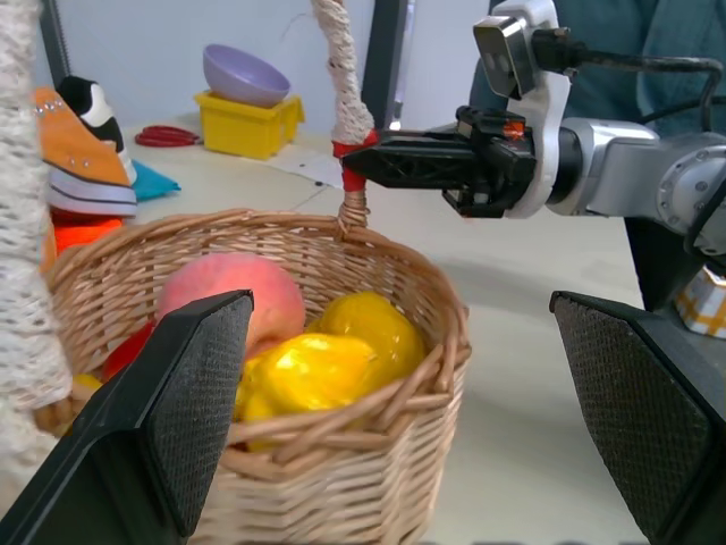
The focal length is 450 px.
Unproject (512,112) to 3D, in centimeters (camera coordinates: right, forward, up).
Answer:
(8.6, 25.8, 9.3)

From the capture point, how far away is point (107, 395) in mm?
63

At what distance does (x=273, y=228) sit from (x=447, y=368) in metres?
0.148

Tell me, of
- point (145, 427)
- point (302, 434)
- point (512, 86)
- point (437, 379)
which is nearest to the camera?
point (145, 427)

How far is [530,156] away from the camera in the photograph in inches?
9.54

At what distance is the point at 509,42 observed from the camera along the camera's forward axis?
8.77 inches

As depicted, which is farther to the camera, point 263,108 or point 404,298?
point 263,108

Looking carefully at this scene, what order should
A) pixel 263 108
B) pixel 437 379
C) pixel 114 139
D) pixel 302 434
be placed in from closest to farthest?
pixel 302 434, pixel 437 379, pixel 114 139, pixel 263 108

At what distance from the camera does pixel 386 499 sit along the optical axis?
16.0cm

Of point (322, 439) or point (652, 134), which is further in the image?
point (652, 134)

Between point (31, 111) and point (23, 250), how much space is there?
0.032 meters

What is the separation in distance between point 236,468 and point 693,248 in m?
0.277

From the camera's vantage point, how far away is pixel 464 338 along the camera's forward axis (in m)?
0.196

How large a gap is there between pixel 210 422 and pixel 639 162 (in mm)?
278

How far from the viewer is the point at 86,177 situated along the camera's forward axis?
1.169ft

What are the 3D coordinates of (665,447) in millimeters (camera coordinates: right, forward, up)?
(44, 65, -25)

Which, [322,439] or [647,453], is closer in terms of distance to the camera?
[647,453]

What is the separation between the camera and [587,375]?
88mm

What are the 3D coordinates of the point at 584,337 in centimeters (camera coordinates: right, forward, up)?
(4.5, 9.0, -1.3)

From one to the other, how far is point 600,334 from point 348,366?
12.0 centimetres

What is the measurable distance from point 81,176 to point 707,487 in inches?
16.03

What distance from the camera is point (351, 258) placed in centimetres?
27.4

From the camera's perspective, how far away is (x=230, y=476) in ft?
0.400
